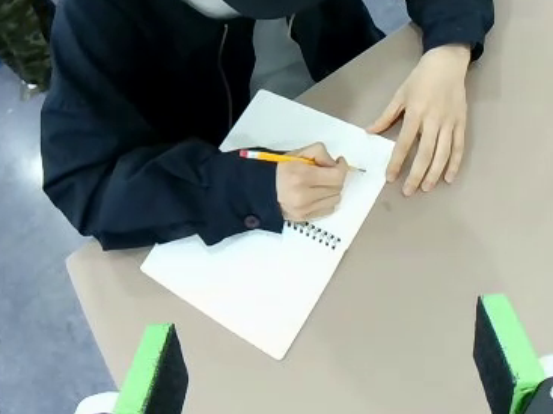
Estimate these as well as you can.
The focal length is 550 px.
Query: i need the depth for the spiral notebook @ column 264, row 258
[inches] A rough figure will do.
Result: roughly 24 inches
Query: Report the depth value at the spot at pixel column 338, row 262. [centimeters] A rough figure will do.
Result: roughly 58 centimeters
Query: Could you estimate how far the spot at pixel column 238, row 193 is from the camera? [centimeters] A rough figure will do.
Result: roughly 58 centimeters
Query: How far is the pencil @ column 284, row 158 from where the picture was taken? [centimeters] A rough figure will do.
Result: roughly 57 centimeters
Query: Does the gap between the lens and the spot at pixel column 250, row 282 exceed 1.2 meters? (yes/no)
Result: no
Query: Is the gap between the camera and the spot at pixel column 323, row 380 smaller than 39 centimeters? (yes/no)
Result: no
